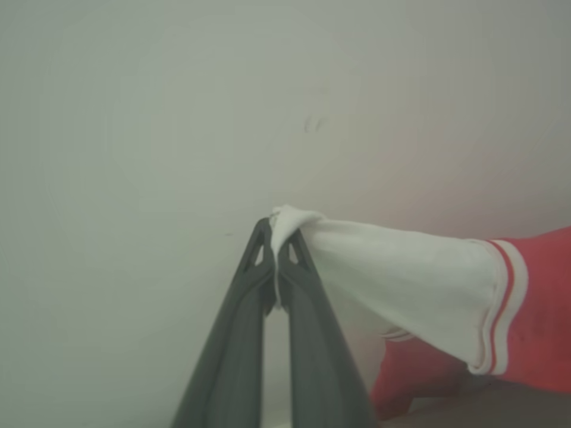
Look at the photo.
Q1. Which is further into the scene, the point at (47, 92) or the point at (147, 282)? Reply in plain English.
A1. the point at (147, 282)

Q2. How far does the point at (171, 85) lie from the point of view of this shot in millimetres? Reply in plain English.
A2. Approximately 246 mm.

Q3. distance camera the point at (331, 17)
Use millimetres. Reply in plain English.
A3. Depth: 236 mm.

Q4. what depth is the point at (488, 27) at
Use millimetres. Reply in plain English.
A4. I'd estimate 247 mm.

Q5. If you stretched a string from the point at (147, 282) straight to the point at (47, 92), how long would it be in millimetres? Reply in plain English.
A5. ~202 mm

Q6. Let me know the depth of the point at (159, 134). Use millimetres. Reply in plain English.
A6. I'd estimate 260 mm.

